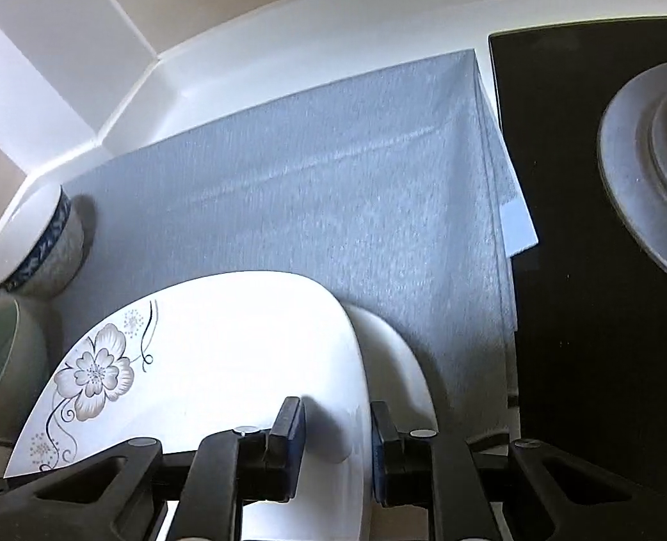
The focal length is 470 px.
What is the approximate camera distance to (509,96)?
10.07 inches

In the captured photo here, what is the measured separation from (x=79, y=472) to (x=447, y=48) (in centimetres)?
34.9

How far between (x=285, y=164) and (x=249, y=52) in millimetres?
231

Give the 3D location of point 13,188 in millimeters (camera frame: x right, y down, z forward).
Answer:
(-395, -107, 479)

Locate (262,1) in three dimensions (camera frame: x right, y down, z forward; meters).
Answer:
(-0.072, -0.274, 0.420)

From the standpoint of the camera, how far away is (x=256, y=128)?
0.34 meters

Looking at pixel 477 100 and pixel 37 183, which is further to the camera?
pixel 37 183

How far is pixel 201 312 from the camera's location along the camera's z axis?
0.646 feet

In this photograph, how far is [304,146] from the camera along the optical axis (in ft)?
1.00

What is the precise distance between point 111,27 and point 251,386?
19.11 inches

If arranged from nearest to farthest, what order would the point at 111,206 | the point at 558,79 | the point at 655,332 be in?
the point at 655,332 < the point at 558,79 < the point at 111,206

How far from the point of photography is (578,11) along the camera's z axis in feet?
0.95

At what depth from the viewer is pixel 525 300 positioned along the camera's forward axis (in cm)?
17.8

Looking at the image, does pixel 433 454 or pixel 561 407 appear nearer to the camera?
pixel 433 454

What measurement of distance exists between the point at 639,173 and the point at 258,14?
0.39 metres

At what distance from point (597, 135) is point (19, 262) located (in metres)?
0.43

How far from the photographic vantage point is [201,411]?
7.05 inches

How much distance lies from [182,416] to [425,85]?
0.24m

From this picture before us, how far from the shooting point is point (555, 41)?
271 mm

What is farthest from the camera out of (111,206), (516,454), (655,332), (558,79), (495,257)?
(111,206)

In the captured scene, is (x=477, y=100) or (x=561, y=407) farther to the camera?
(x=477, y=100)

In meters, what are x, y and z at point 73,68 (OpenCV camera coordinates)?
(-0.275, -0.218, 0.415)

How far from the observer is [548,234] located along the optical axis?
191 mm
